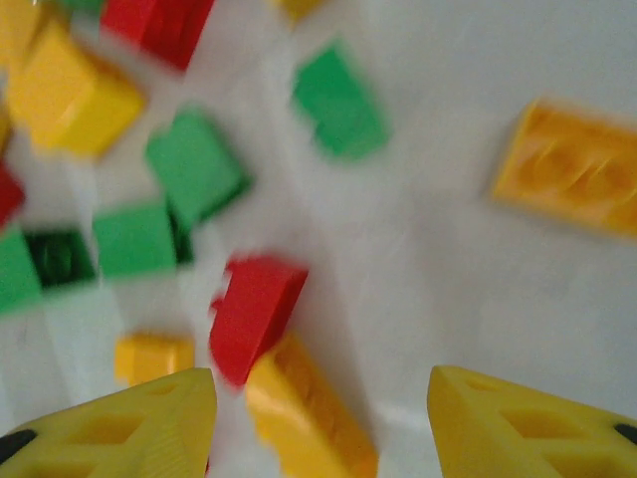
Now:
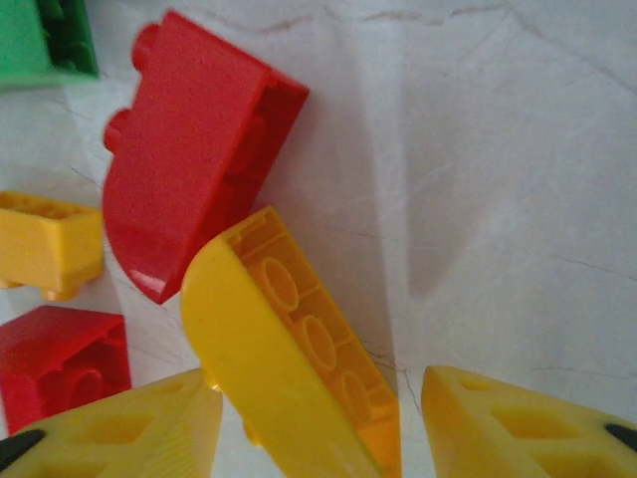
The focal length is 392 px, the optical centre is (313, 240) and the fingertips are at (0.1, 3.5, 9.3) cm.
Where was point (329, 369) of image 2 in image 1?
[330, 428]
